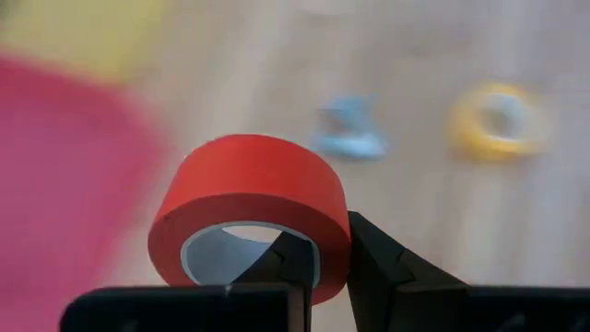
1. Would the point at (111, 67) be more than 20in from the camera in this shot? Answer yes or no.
No.
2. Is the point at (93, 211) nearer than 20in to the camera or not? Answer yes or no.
Yes.
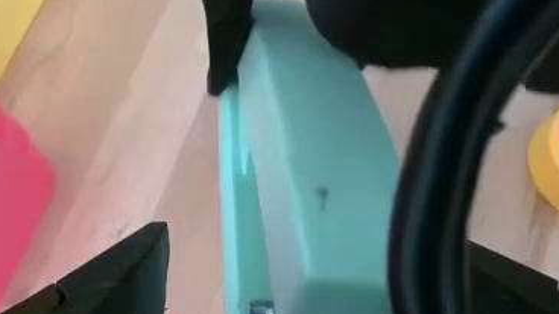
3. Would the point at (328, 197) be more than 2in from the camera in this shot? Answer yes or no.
Yes.
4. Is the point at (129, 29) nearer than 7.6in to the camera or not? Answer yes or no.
No.
